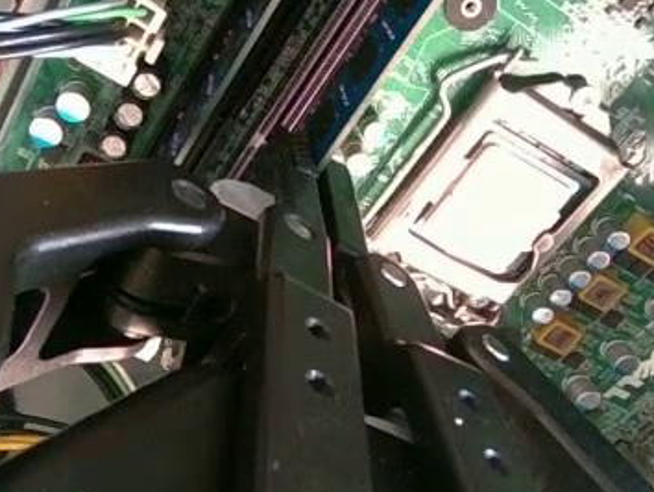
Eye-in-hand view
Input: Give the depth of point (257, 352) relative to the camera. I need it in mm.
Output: 90 millimeters
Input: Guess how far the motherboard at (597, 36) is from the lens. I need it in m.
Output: 0.179 meters
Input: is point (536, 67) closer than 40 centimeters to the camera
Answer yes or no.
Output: Yes
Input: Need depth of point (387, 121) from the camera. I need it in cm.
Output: 18.4 centimeters
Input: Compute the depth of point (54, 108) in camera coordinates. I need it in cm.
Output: 17.0 centimeters
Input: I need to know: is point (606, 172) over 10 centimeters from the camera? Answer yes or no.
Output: Yes
